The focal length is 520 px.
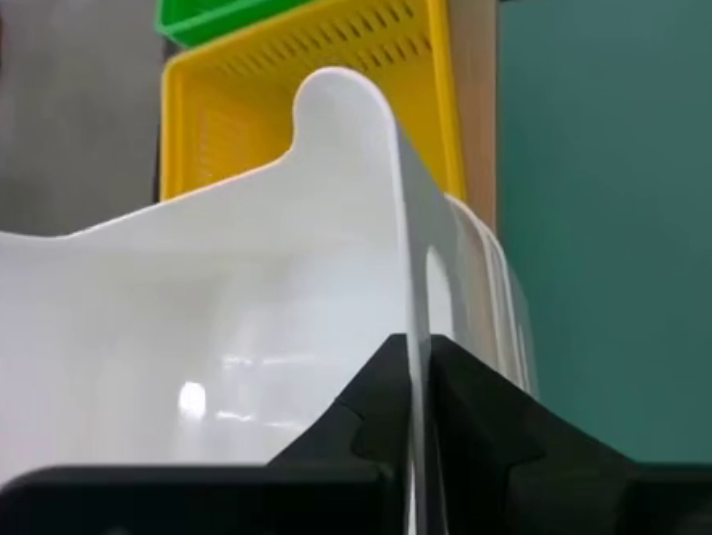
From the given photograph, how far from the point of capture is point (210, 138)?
0.333 m

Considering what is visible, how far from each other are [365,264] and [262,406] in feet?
0.228

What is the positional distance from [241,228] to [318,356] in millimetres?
57

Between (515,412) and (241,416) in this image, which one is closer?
(515,412)

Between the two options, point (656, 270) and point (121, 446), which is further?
point (656, 270)

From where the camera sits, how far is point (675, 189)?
0.354m

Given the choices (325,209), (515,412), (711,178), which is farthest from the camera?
(711,178)

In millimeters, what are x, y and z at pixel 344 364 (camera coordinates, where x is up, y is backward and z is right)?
(-35, -189, -4)

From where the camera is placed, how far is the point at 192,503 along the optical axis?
0.035m

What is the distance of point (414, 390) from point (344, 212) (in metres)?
0.111

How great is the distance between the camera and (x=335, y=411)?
0.070m

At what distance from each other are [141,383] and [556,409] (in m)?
0.281

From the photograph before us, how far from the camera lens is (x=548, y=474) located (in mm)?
53

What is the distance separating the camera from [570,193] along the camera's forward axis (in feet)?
1.270

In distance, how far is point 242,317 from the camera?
0.715 ft

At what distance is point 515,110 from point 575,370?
0.207 metres

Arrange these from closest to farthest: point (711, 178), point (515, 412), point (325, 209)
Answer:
1. point (515, 412)
2. point (325, 209)
3. point (711, 178)

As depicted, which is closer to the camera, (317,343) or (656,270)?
(317,343)

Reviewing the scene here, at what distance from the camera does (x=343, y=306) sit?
0.638 feet

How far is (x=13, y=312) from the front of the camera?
0.749ft

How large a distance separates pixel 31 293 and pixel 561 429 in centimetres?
23.5

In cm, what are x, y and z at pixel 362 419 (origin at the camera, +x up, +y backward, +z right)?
(-2.0, -6.8, 0.1)

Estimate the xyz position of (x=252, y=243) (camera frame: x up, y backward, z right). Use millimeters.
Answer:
(10, -209, -41)
